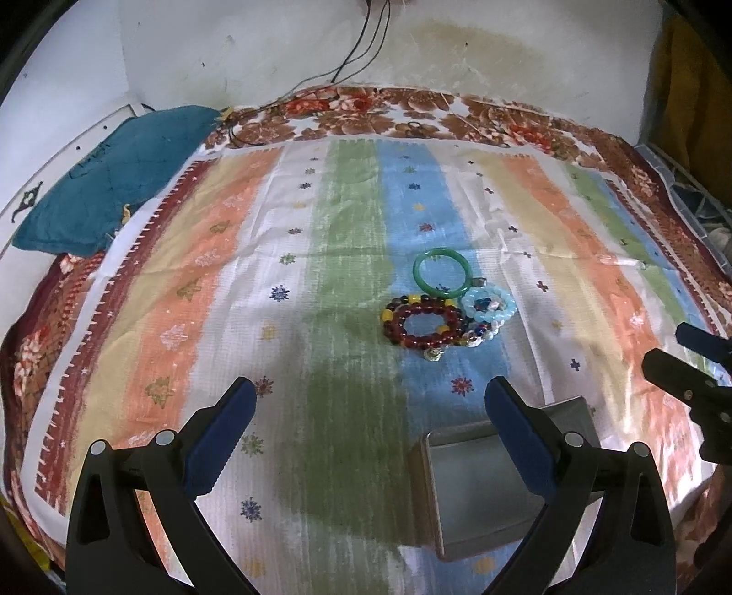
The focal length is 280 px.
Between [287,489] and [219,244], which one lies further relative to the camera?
[219,244]

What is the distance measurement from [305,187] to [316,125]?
338mm

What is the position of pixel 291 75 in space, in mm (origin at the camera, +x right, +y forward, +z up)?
(-255, 660, 727)

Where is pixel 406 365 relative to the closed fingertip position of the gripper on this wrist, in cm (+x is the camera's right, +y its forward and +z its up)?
(3.4, 13.4, -2.6)

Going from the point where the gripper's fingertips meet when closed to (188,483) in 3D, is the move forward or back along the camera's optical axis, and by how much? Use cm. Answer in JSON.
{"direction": "back", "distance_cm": 7.9}

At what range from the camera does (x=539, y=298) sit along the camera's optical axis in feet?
1.015

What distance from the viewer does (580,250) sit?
37.0 cm

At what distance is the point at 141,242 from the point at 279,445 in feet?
1.516

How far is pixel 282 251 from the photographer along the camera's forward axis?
35.8 cm

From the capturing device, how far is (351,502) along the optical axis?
0.180 meters

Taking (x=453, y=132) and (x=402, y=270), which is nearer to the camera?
(x=402, y=270)

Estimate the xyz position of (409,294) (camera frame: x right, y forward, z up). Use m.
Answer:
(0.044, 0.321, 0.009)

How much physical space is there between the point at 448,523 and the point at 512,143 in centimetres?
84.5

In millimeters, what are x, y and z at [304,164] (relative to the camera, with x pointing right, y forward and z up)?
(-133, 507, 276)

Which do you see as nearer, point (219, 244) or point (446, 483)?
point (446, 483)

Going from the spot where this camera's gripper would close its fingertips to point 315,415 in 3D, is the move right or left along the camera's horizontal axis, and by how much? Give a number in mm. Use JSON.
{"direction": "left", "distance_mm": 48}

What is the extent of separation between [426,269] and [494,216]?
177 mm

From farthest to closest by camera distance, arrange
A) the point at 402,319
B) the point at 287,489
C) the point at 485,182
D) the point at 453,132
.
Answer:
the point at 453,132 → the point at 485,182 → the point at 402,319 → the point at 287,489

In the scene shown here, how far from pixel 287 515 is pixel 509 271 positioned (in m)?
0.366

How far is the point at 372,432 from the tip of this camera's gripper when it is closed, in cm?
11.8

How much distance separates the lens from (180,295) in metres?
0.308

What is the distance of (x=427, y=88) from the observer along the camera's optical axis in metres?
0.707

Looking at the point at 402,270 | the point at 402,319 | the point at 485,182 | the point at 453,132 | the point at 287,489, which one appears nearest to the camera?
the point at 287,489

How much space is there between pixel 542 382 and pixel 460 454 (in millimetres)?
118

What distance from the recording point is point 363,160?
516 mm

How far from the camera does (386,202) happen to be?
0.428 m

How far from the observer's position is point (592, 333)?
27.8cm
